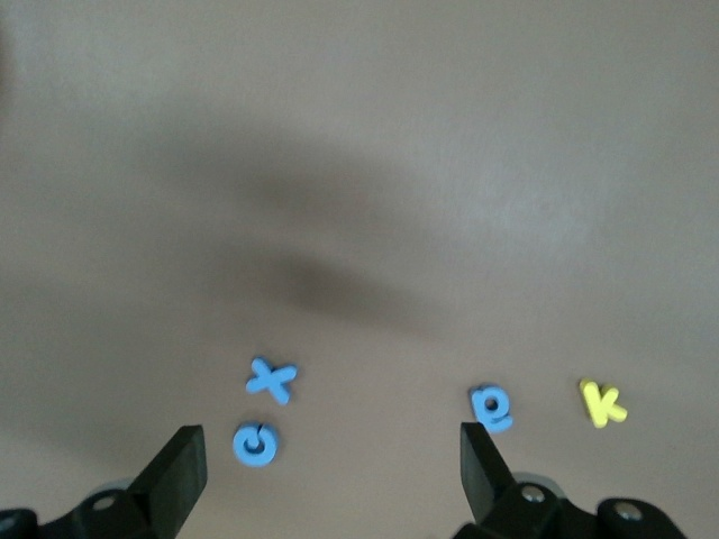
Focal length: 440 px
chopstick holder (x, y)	not found
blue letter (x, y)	x=492, y=407
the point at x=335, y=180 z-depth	10.9 inches
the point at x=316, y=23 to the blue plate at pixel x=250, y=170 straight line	not in the image
